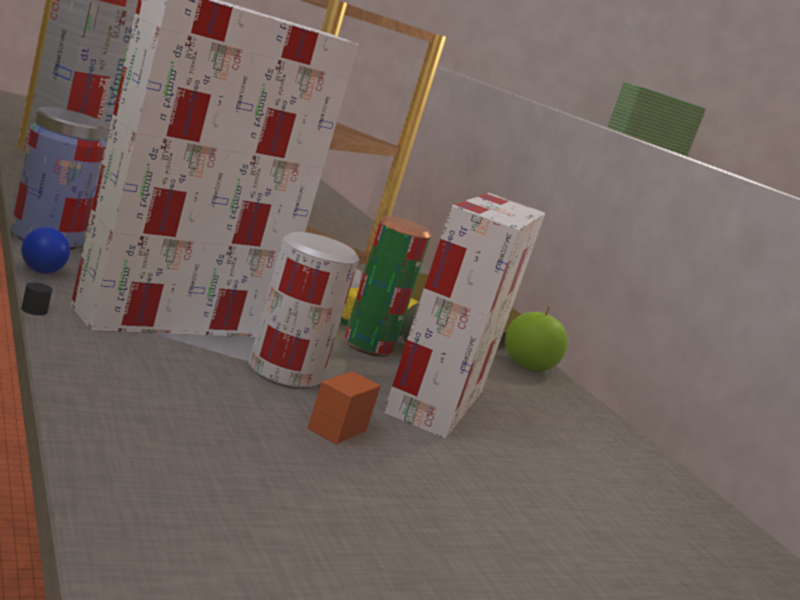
Along the camera's viewing axis, pixel <757, 258> is 1114 mm out.
Along the camera's viewing axis, the jar near <59, 174> is 917 mm out.
Along the camera's viewing axis, the cap near <36, 299> is 774 mm out.
Along the camera's viewing axis, the ball near <45, 250> is 853 mm out.
Along the camera's viewing axis, the can near <303, 310> is 771 mm out.
Along the camera's viewing axis, pixel <602, 300> is 1345 mm out.
The camera sees pixel <103, 179> at a depth of 781 mm.
The scene depth at pixel <299, 191> is 848 mm.
